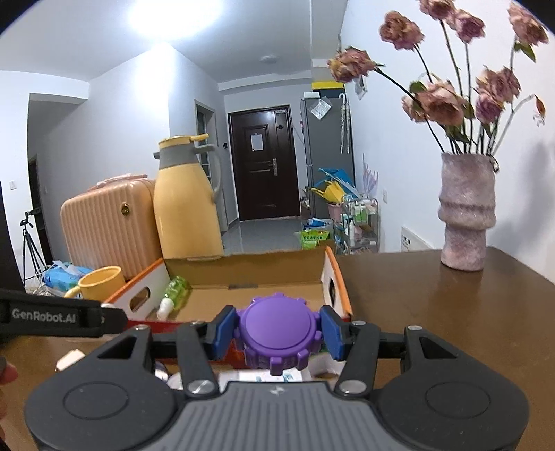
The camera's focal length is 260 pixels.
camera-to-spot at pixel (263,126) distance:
433 cm
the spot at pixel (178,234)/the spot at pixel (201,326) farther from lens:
the spot at pixel (178,234)
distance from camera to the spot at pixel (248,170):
459 cm
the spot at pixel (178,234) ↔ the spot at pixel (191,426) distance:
50 cm
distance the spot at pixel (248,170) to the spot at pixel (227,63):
203 cm
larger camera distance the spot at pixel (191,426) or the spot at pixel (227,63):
the spot at pixel (227,63)
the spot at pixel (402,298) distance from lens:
39 cm
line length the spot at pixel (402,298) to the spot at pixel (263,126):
461 cm
